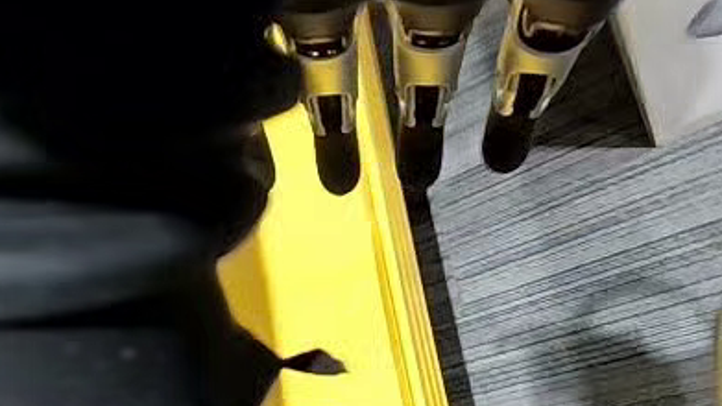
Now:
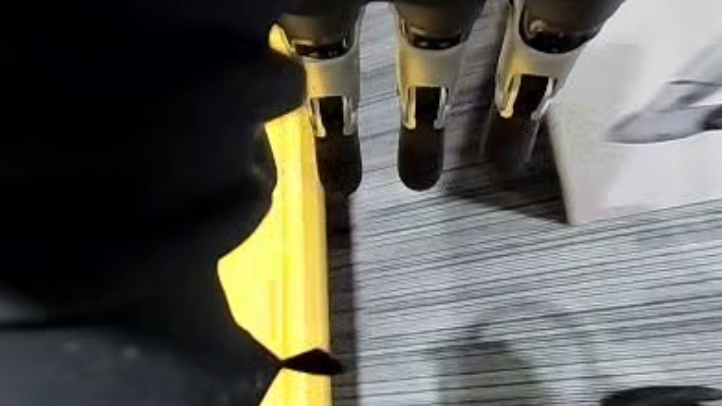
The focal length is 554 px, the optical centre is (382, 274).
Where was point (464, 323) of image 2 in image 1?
[559, 270]
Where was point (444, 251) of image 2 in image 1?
[525, 203]
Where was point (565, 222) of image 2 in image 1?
[650, 144]
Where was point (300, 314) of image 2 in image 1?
[398, 281]
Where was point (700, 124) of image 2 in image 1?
out of view
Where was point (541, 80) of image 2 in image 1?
on the gripper
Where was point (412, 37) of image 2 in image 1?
on the gripper
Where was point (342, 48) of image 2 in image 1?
on the gripper
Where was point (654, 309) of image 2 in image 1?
out of view
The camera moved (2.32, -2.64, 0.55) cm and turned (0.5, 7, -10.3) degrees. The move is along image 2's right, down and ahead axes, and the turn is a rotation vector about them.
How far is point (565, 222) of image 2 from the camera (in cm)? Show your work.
Match in image 1: (650, 144)
Lens distortion: small
With the camera's turn undone = (650, 144) rotated by (-0.5, -7, 10.3) degrees = (588, 197)
Parallax in y = 197 − 222 = -25 px
Pixels from centre = 197 − 274 = -77 px
Depth = (focal length × move down − pixels from centre × move ahead) ÷ parallax = (554 × (-2.64) − (-77) × 0.55) ÷ (-25) = (-1462.56 − (-42.35)) ÷ (-25) = -1420.21 ÷ (-25) = 56.8 cm
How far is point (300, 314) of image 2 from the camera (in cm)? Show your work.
Match in image 1: (398, 281)
Lens distortion: small
With the camera's turn undone = (398, 281) rotated by (-0.5, -7, 10.3) degrees = (329, 283)
Parallax in y = 283 − 314 = -31 px
Pixels from centre = 283 − 274 = 9 px
Depth = (focal length × move down − pixels from centre × move ahead) ÷ parallax = (554 × (-2.64) − 9 × 0.55) ÷ (-31) = (-1462.56 − 4.95) ÷ (-31) = -1467.51 ÷ (-31) = 47.3 cm
